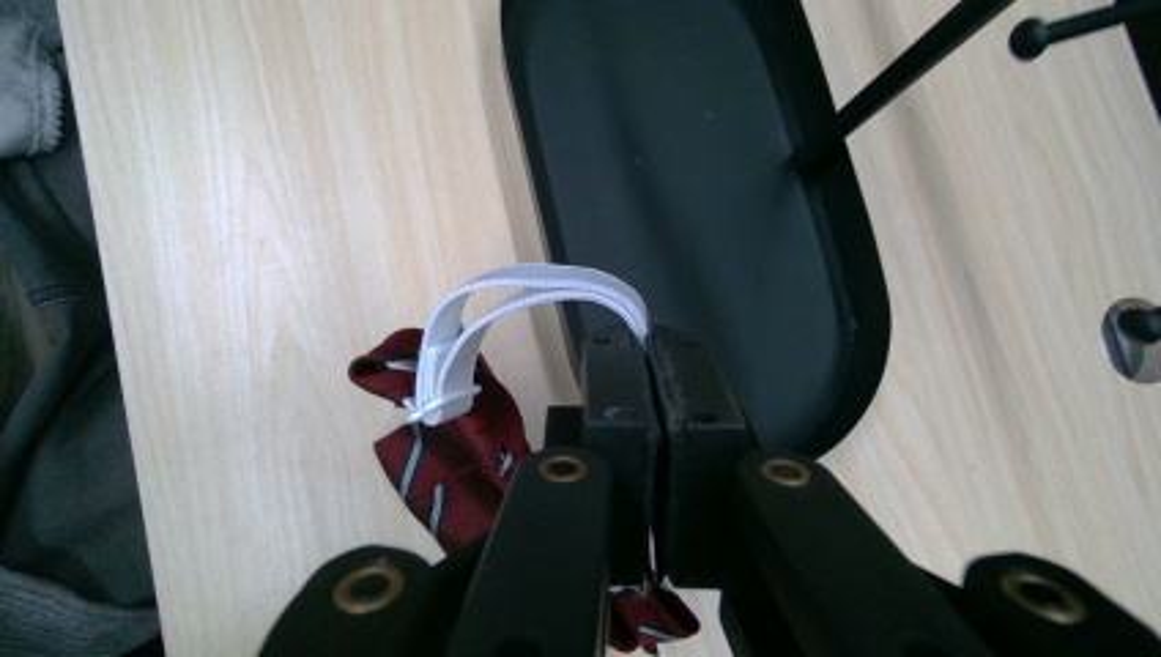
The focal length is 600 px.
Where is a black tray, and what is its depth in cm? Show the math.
Location: (672, 91)
Edge pixels: (552, 254), (855, 178)
Apparent size = sqrt((855 - 552)^2 + (254 - 178)^2) = 312 px
Actual size ≈ 15.3 cm
Distance from the camera = focal length * actual size / apparent size = 600 * 15.3 / 312 = 29.4 cm
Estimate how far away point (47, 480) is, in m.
0.331
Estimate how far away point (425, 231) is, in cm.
28.8
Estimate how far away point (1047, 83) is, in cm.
35.0
